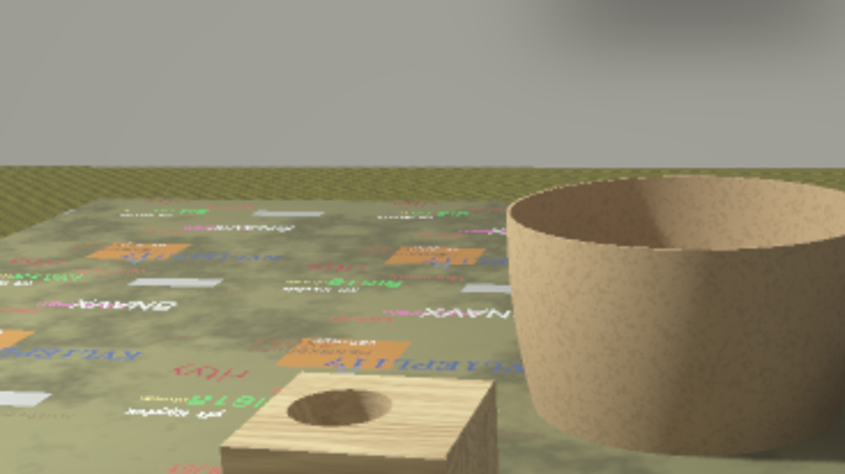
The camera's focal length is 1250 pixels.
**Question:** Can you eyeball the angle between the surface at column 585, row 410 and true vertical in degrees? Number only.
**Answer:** 12

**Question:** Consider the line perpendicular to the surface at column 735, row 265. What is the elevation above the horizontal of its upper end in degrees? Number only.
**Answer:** 1

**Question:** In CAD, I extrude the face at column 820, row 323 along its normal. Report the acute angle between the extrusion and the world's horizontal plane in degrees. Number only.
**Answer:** 4

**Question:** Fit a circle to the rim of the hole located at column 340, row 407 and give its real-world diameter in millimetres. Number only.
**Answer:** 30

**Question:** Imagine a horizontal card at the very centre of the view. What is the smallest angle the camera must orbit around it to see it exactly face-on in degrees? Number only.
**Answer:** 78

